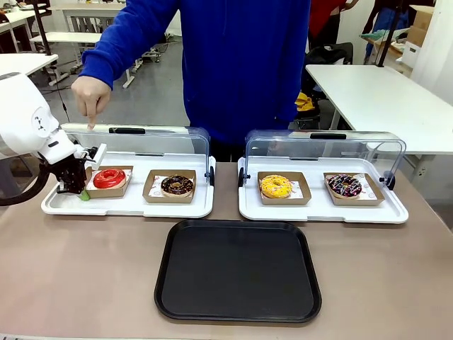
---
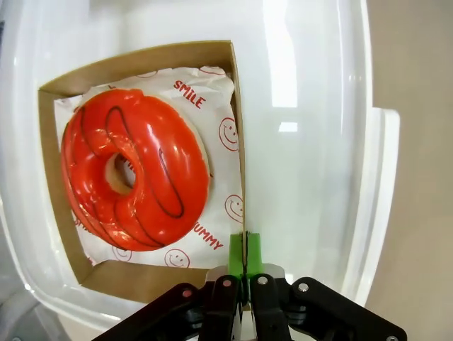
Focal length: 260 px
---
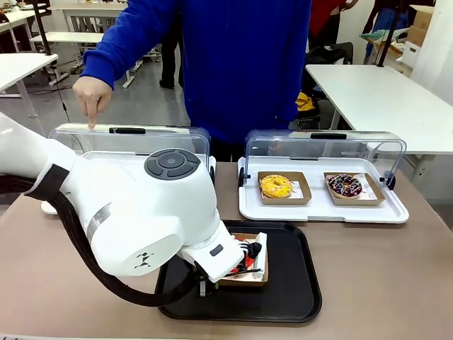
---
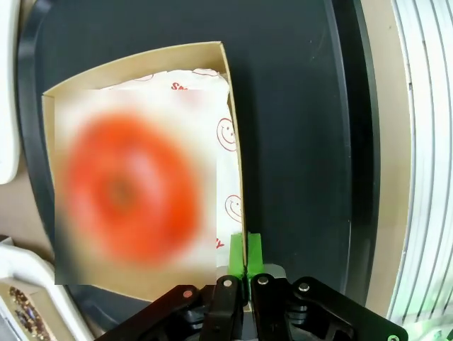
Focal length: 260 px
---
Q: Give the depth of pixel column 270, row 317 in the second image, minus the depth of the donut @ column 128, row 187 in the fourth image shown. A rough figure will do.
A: -0.07 metres
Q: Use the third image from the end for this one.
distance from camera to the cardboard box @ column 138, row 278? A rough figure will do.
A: approximately 0.16 metres
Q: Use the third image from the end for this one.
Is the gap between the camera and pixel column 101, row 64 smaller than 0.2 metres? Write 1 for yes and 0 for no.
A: 1
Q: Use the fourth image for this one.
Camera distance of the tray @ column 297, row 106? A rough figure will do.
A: approximately 0.14 metres
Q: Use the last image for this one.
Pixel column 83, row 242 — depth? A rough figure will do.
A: approximately 0.16 metres
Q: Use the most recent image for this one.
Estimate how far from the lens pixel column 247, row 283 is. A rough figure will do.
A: approximately 0.11 metres
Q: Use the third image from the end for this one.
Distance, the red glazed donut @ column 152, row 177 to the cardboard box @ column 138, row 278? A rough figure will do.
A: approximately 0.09 metres
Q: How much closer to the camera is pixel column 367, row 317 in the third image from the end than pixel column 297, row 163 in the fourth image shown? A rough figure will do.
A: 0.08 metres
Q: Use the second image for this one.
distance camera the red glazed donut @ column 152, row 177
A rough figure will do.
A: approximately 0.12 metres
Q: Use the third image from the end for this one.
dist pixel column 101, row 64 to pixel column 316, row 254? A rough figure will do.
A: approximately 0.18 metres
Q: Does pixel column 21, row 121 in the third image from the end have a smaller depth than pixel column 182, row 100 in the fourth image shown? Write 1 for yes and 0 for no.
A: 0
